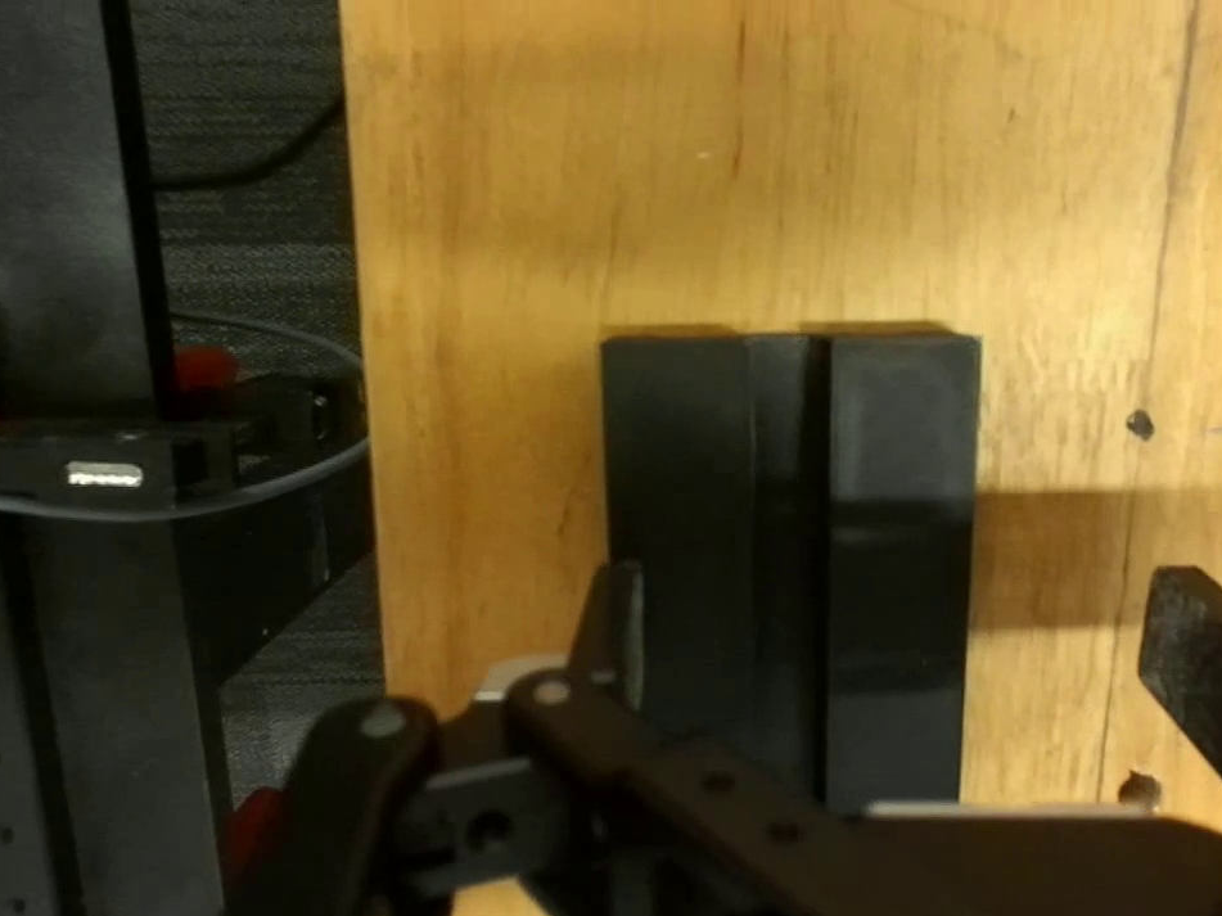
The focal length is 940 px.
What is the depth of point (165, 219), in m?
1.041
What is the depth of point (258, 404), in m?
0.317
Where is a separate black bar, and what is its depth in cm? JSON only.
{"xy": [900, 377], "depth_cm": 15.9}
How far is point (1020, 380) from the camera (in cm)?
17.4
